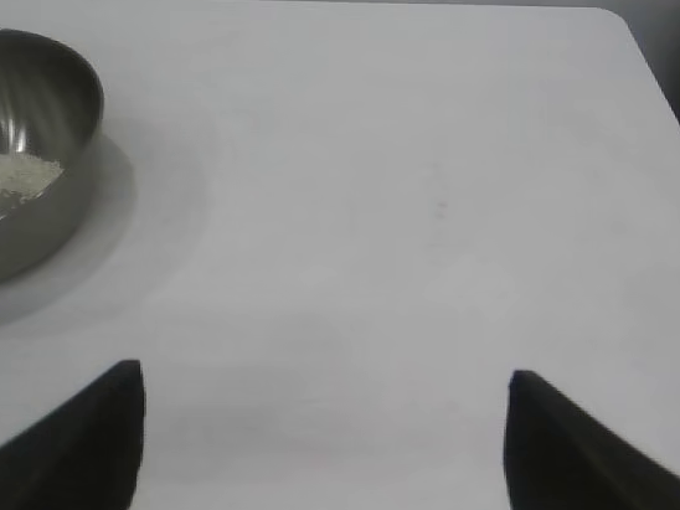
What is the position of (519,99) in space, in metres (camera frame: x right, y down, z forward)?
(0.163, -0.141, 0.581)

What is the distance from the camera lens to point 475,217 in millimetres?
482

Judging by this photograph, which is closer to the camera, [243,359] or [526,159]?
[243,359]

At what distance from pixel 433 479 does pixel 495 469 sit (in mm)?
35

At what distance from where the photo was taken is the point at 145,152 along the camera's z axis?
525 mm

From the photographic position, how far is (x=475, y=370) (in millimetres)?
397

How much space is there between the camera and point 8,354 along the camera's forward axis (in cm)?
39.7

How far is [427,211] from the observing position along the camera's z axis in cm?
48.6

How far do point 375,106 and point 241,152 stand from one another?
132mm

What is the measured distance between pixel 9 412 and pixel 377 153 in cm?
32.5

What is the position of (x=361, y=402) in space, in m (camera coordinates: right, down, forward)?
(0.013, 0.088, 0.381)

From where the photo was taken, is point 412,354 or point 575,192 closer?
point 412,354

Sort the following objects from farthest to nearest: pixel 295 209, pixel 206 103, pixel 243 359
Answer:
pixel 206 103
pixel 295 209
pixel 243 359

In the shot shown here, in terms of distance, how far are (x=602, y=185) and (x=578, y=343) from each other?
158mm

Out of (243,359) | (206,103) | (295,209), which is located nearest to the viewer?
(243,359)

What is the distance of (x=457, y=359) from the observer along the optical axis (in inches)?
15.80

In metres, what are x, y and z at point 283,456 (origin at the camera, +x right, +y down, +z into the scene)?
(-0.032, 0.112, 0.358)

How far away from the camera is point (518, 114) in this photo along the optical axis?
568mm

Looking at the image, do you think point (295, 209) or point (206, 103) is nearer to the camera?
point (295, 209)

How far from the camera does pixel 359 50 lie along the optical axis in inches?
24.87

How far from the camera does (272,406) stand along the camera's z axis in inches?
14.87

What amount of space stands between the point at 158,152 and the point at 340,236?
0.18 m

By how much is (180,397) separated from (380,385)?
0.12 metres
